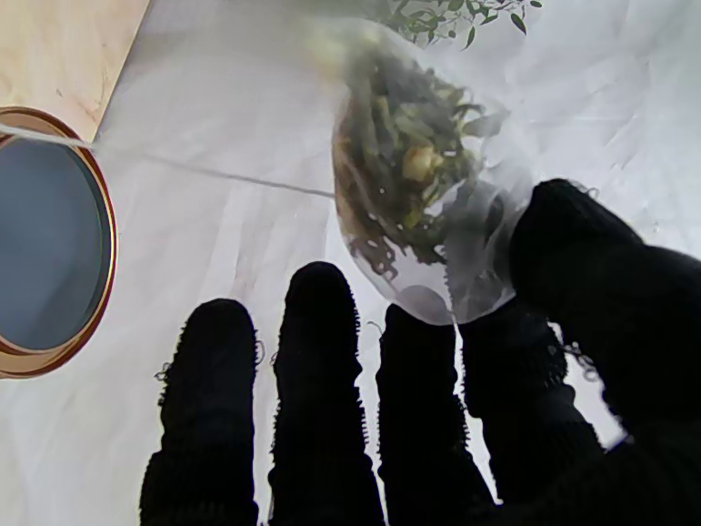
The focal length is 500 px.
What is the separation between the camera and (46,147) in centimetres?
21.0

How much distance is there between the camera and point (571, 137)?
0.505 meters

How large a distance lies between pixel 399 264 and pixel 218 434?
0.169 feet

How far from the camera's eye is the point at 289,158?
0.517 m

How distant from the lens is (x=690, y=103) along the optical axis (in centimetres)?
51.1

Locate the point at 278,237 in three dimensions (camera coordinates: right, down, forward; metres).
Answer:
(-0.062, -0.023, 0.456)

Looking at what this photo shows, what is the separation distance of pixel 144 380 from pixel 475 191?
36.8cm

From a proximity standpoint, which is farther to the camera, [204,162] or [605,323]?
[204,162]

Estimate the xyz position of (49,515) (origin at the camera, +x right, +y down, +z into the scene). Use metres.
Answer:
(-0.202, 0.171, 0.362)

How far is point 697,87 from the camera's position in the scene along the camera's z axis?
0.521 meters

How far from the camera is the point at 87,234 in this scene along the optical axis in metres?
0.235

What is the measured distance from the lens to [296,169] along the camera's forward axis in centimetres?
50.7

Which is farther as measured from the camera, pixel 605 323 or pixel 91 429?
pixel 91 429

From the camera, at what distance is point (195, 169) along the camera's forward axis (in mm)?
530

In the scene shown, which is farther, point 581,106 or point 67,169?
point 581,106

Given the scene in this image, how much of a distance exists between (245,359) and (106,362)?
345 mm

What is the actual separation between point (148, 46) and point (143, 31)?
0.127 ft

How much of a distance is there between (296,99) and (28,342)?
43.7 centimetres

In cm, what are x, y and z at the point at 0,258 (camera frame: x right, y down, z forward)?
(-12.0, -0.1, 18.7)

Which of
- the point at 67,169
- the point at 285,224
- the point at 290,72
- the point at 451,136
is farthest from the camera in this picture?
the point at 290,72

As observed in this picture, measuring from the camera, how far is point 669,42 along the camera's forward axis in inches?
22.22

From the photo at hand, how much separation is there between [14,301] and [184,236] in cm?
29.0

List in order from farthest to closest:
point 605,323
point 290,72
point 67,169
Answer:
point 290,72 → point 67,169 → point 605,323
